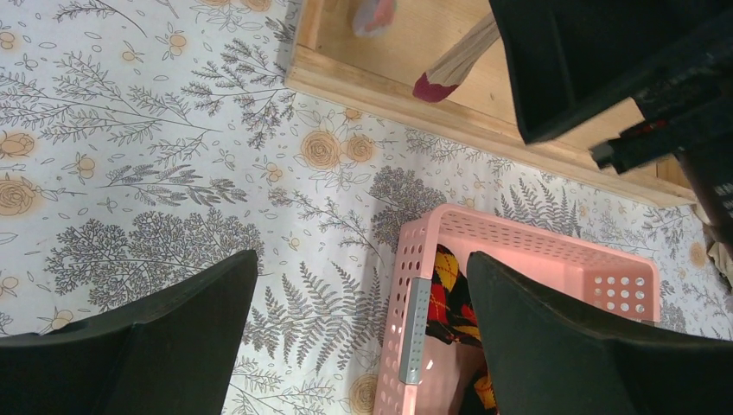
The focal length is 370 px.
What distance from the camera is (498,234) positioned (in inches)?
14.56

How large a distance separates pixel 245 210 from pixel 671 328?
60.2cm

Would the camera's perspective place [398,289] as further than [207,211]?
Yes

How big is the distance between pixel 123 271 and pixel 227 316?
0.224 m

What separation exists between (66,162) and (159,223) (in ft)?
0.263

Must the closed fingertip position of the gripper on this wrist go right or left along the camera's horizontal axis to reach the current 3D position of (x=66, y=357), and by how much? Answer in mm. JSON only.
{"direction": "left", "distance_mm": 43}

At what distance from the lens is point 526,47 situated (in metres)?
0.158

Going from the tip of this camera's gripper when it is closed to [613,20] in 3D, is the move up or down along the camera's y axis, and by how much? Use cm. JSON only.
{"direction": "up", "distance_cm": 8.7}

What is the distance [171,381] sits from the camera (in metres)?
0.085

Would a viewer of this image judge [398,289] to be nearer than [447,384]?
Yes

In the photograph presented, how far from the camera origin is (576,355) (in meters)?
0.074

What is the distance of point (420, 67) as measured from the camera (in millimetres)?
416

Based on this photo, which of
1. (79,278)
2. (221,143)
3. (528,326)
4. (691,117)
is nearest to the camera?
(528,326)

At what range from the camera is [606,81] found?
0.133m

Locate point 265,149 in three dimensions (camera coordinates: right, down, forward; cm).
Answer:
(-9.5, -5.8, 34.2)

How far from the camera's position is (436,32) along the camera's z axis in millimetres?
431

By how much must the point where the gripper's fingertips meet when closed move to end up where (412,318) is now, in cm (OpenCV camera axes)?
(3.6, 6.3, 13.6)

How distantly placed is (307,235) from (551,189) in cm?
32.2

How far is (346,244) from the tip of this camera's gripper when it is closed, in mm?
211

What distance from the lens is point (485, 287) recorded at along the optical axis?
128 mm

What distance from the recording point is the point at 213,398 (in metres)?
0.109

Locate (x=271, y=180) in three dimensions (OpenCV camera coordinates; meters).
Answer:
(-0.089, -0.029, 0.341)

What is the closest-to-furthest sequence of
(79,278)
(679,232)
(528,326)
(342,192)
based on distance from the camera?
(528,326) → (79,278) → (342,192) → (679,232)

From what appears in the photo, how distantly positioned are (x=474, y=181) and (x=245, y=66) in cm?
27.2

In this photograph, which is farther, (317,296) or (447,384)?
(447,384)

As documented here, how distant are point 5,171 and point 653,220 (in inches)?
29.18

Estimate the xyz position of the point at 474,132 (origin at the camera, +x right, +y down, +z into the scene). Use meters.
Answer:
(0.112, -0.084, 0.394)
